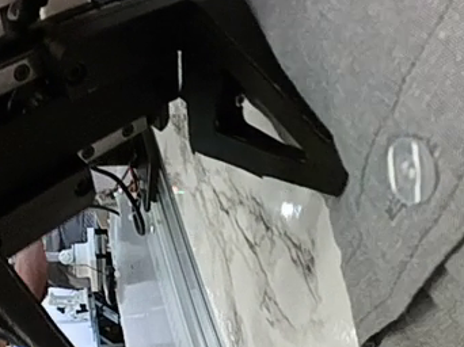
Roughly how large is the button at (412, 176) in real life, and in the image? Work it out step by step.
Physical span ≈ 1.7 cm
Opposite edges: (412, 137), (412, 205)
Span in pixels = 205 - 137 = 68 px
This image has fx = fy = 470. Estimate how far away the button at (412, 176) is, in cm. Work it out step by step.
Distance = focal length × physical span / span in pixels = 470 × 1.7 / 68 = 11.8 cm
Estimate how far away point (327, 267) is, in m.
0.165
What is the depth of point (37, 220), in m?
0.147
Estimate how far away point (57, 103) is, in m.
0.143
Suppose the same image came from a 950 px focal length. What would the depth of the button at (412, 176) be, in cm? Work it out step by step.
Distance = focal length × physical span / span in pixels = 950 × 1.7 / 68 = 23.8 cm
